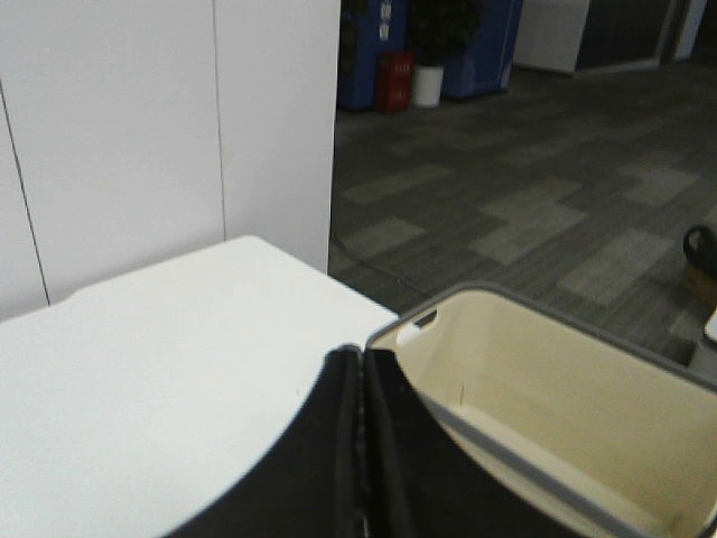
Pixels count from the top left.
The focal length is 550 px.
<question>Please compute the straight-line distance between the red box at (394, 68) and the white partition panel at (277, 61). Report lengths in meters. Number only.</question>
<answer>4.140</answer>
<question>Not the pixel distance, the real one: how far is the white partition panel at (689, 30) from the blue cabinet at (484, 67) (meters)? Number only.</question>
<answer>3.267</answer>
